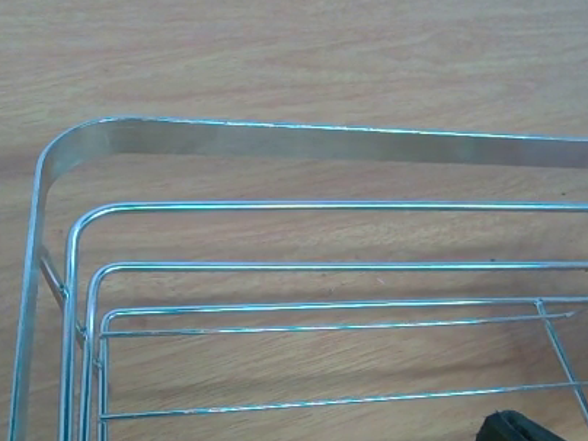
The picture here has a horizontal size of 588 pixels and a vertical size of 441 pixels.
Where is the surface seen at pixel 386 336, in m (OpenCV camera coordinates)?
(0.042, 0.054, 0.270)

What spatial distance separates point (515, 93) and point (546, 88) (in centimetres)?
3.2

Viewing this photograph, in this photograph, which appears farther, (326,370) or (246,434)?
(326,370)

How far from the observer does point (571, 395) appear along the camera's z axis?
280mm

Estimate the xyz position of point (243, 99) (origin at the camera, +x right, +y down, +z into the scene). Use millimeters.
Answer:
(-30, -72, 340)

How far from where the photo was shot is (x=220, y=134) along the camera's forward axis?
161 millimetres

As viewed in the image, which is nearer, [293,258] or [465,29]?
[293,258]

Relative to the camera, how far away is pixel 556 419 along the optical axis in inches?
10.60

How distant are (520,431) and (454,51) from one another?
1.265ft

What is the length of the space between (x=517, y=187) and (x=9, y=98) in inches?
11.68

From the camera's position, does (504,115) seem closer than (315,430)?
No

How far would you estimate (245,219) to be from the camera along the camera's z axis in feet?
0.944

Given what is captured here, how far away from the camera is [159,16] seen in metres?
0.366

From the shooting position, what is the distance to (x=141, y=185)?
28.2 cm

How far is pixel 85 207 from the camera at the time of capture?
0.266 m

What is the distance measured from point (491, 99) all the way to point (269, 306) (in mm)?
237

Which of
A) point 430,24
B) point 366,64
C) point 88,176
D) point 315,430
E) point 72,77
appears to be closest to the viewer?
point 315,430

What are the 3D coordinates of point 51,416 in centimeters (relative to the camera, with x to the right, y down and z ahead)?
(-9.2, 7.5, 20.6)

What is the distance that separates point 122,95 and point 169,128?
0.178 meters

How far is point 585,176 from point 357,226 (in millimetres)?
172

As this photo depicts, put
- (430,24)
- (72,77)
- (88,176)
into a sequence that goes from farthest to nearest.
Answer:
(430,24) > (72,77) > (88,176)

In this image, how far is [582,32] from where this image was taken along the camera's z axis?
49.7cm

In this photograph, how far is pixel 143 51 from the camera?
1.121ft
